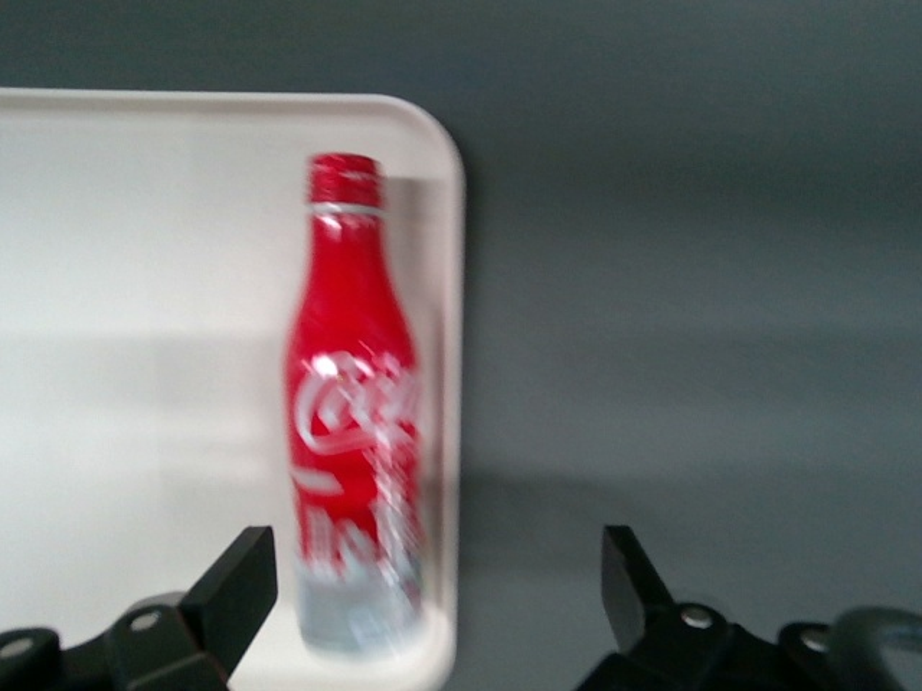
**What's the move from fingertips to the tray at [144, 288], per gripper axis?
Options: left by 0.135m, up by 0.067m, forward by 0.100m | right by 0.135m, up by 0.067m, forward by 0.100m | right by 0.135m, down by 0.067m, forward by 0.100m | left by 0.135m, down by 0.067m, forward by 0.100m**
left by 0.135m, up by 0.067m, forward by 0.100m

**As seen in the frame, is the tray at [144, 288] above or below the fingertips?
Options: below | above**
above

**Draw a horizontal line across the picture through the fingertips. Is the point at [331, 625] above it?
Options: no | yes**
no

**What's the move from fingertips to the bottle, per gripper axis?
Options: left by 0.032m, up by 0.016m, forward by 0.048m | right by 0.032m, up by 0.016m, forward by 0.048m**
left by 0.032m, up by 0.016m, forward by 0.048m

